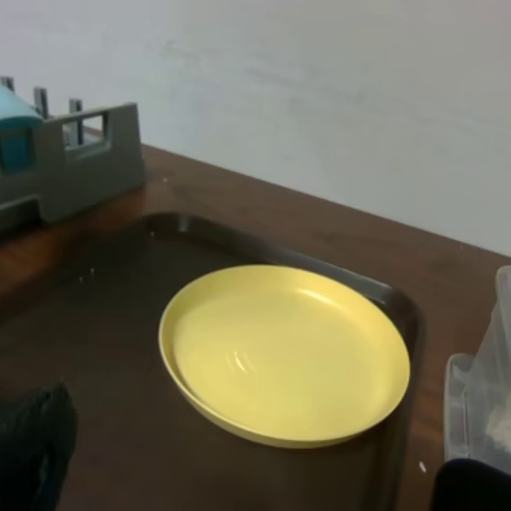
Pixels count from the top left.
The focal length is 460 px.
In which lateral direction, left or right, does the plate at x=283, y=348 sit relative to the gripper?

left

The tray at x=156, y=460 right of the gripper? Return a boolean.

False

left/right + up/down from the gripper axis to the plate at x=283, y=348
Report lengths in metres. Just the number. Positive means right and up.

-0.012, -0.144

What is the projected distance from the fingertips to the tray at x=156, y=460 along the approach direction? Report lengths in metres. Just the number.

0.115

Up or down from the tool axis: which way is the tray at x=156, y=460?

down

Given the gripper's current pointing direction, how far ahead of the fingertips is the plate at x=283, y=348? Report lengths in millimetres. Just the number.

222

